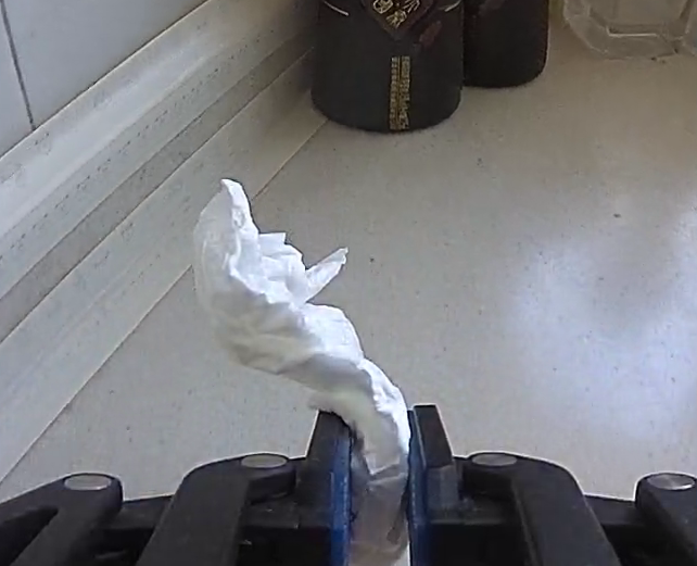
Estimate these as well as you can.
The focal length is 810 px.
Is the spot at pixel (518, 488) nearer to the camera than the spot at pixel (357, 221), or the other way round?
the spot at pixel (518, 488)

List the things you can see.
Gripper, crumpled white tissue, dark containers, clear container, countertop

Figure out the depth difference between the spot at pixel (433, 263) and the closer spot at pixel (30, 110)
5.5 cm

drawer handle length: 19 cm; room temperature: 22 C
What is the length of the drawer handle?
The drawer handle is 19 cm long.

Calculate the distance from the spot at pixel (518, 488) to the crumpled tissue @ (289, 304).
4.6 cm

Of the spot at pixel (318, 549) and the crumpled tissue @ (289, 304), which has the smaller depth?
the spot at pixel (318, 549)

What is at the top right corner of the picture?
It is a clear, see-through container.

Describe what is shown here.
A black gripper holds a crumpled white tissue above a pale speckled countertop, with dark containers and a clear one in the background.

